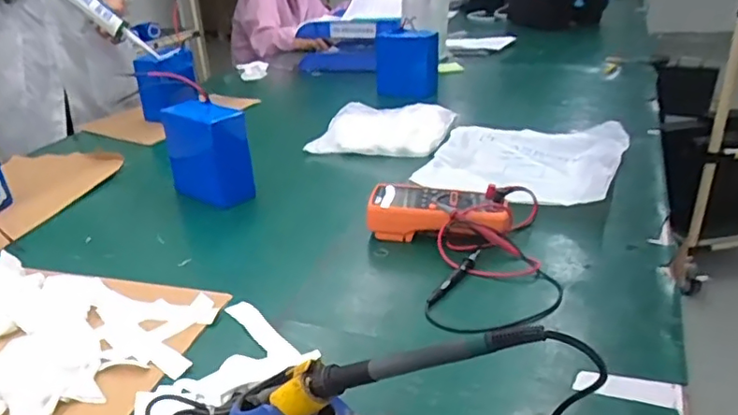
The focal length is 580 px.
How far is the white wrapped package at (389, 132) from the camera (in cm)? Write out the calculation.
Edges: (306, 144), (439, 146)
True span ≈ 26.7 cm
Span in pixels = sqrt((439 - 306)^2 + (146 - 144)^2) = 133 px
Distance = focal length * true span / span in pixels = 580 * 26.7 / 133 = 116.4 cm
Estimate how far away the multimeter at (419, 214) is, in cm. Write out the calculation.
Edges: (365, 211), (513, 220)
True span ≈ 20.1 cm
Span in pixels = sqrt((513 - 365)^2 + (220 - 211)^2) = 148 px
Distance = focal length * true span / span in pixels = 580 * 20.1 / 148 = 78.8 cm
